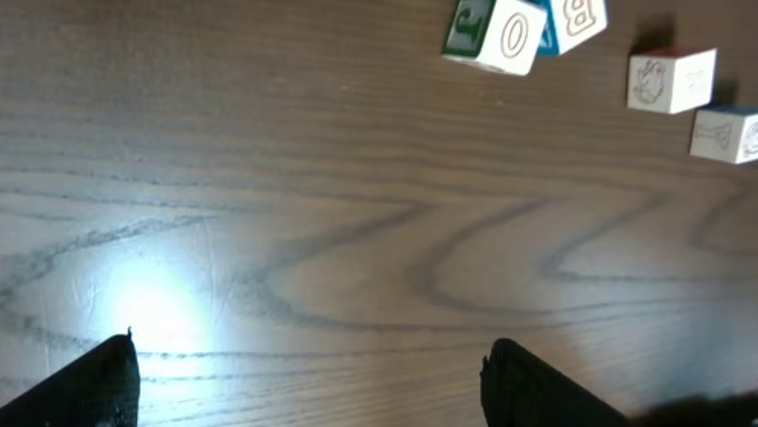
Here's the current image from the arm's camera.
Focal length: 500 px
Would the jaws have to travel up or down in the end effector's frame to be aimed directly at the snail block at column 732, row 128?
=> down
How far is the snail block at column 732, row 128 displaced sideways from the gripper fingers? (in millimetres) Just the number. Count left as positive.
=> -259
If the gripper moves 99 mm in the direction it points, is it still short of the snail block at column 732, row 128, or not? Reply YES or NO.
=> YES
